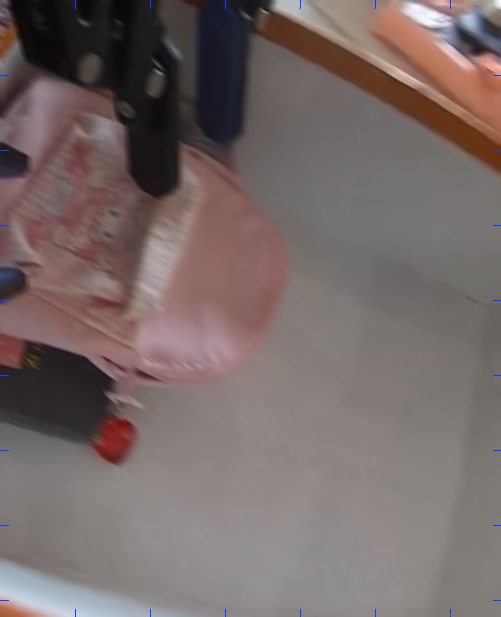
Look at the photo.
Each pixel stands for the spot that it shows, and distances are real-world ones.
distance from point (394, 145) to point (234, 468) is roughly 16.6 centimetres
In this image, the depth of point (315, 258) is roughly 32.4 centimetres.
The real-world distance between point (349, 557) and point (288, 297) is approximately 14.3 centimetres.
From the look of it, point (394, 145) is 25.5 centimetres from the camera.
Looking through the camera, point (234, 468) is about 27.2 centimetres away.
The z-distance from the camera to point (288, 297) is 31.1 centimetres.
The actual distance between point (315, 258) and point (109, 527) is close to 17.9 centimetres.
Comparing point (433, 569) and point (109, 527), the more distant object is point (433, 569).
